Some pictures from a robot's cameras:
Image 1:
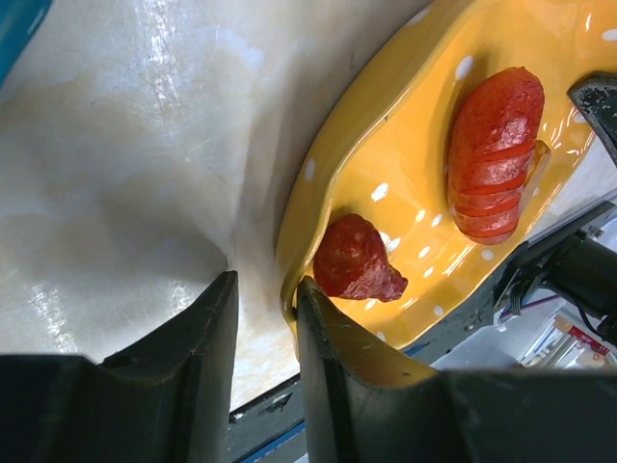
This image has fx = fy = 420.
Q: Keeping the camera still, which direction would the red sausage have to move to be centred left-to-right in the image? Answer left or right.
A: left
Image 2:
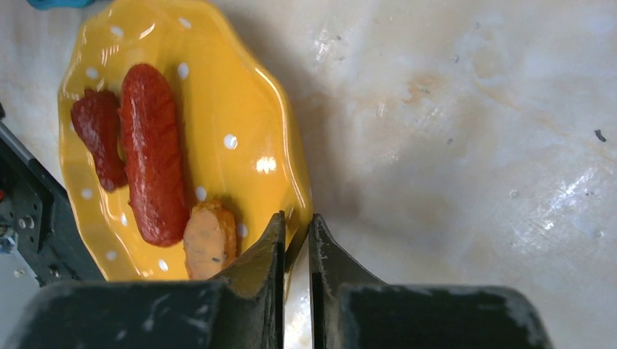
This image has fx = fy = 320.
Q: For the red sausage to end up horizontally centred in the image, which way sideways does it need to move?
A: right
